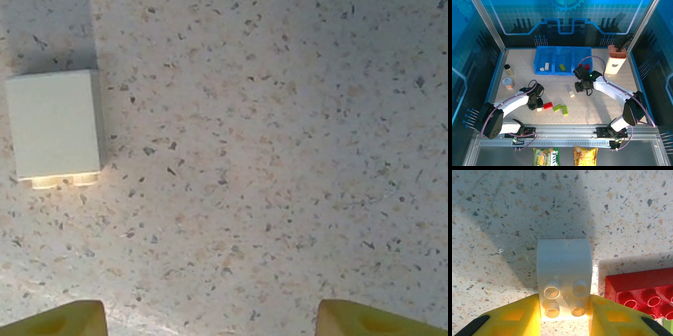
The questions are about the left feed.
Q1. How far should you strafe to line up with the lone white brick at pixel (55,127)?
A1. Left by 5.6 cm.

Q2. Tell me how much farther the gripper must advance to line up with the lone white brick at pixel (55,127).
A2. 10.4 cm.

